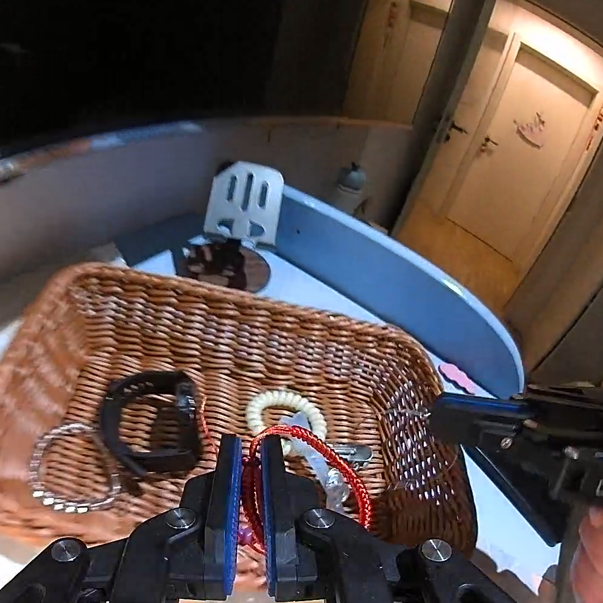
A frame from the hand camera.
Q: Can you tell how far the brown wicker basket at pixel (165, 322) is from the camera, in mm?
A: around 272 mm
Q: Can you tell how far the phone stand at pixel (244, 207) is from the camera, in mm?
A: around 345 mm
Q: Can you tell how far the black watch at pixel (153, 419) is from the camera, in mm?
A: around 237 mm
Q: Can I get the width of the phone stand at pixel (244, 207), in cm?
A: around 7.1 cm
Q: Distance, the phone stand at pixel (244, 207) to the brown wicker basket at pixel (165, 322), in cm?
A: around 14.9 cm
